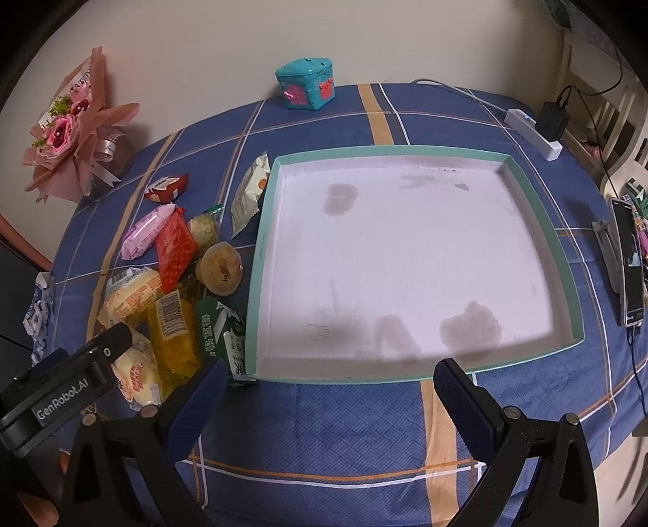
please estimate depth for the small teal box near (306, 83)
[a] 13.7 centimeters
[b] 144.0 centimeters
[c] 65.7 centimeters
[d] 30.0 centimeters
d
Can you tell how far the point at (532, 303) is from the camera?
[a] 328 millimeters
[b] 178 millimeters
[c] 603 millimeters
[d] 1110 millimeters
b
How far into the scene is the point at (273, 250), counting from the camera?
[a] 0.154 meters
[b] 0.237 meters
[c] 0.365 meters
b
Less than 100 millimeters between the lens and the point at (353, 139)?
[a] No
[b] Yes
a
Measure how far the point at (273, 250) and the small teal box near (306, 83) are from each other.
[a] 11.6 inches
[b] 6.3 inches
a
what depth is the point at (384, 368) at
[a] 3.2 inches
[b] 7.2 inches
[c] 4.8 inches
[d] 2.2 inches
b
